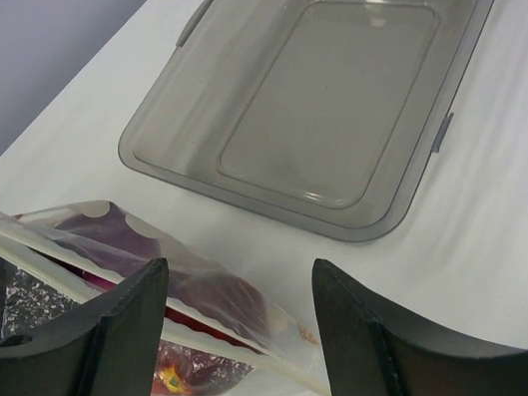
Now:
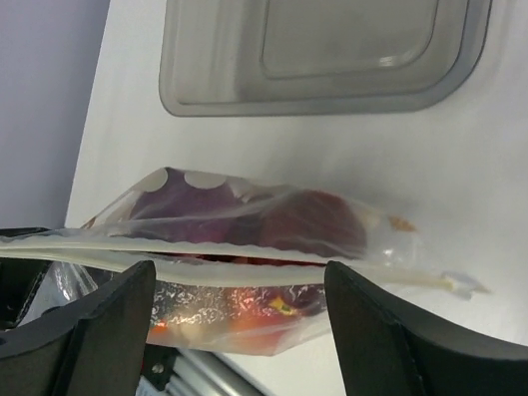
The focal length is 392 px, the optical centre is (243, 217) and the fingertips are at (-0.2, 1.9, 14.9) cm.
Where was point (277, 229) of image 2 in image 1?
[203, 296]
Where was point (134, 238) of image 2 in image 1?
[65, 249]
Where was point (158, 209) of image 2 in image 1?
[91, 234]
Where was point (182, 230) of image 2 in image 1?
[114, 261]
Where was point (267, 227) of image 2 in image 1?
[196, 291]
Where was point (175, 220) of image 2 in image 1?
[112, 250]
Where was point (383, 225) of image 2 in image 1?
[293, 330]
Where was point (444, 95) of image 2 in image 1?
[361, 239]
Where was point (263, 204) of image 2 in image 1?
[193, 270]
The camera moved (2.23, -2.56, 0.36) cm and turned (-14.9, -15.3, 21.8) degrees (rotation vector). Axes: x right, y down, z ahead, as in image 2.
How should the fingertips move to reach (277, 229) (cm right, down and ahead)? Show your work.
In image 1: (203, 296)
Lens distortion: small
With the camera's turn undone = (203, 296) rotated by (14.9, 15.3, -21.8) degrees = (319, 184)
Disparity in y = 184 - 229 = -45 px
Pixels from centre = 184 - 217 = -33 px
Depth = (focal length * move down - pixels from centre * move ahead) / disparity = (392 * (-2.56) - (-33) * 0.36) / (-45) = (-1003.52 - (-11.88)) / (-45) = -991.64 / (-45) = 22.0 cm
Right of the camera = (x - centre x) * depth / focal length = (277 - 243) * 22.0 / 392 = 1.9 cm
Down from the camera = (y - centre y) * depth / focal length = (229 - 217) * 22.0 / 392 = 0.7 cm
Offset = (right, down, depth) - fingertips = (1.9, 0.7, 22.0) - (-0.2, 1.9, 14.9) = (2.1, -1.2, 7.1) cm
Would the fingertips close on that exact spot? no
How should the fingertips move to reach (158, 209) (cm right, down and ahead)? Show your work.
In image 1: (91, 234)
Lens distortion: small
With the camera's turn undone = (91, 234) rotated by (14.9, 15.3, -21.8) degrees = (197, 168)
Disparity in y = 168 - 209 = -41 px
Pixels from centre = 168 - 217 = -49 px
Depth = (focal length * move down - pixels from centre * move ahead) / disparity = (392 * (-2.56) - (-49) * 0.36) / (-41) = (-1003.52 - (-17.64)) / (-41) = -985.88 / (-41) = 24.0 cm
Right of the camera = (x - centre x) * depth / focal length = (158 - 243) * 24.0 / 392 = -5.2 cm
Down from the camera = (y - centre y) * depth / focal length = (209 - 217) * 24.0 / 392 = -0.5 cm
Offset = (right, down, depth) - fingertips = (-5.2, -0.5, 24.0) - (-0.2, 1.9, 14.9) = (-5.0, -2.4, 9.1) cm
Would the fingertips close on that exact spot? no
